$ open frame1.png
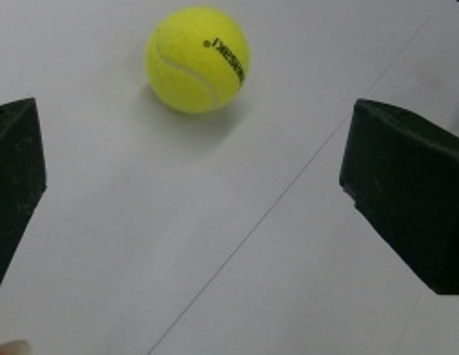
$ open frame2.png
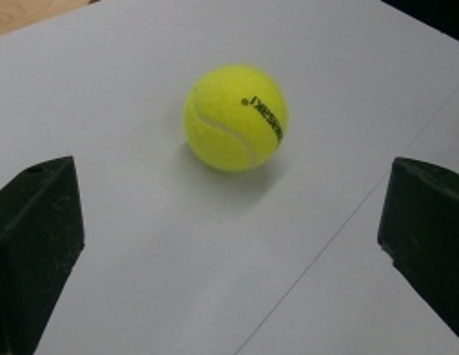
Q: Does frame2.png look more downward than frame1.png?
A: no
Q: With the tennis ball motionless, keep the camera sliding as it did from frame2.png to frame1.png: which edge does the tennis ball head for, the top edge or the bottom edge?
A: the top edge
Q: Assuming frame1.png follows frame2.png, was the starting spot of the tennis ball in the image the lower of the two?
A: yes
